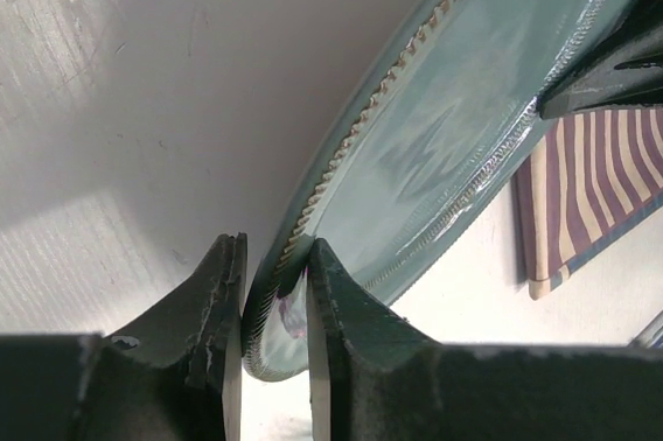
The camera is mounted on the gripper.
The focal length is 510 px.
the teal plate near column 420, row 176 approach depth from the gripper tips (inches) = 2.5
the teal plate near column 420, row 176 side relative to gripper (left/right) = right
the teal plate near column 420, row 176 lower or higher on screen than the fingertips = higher
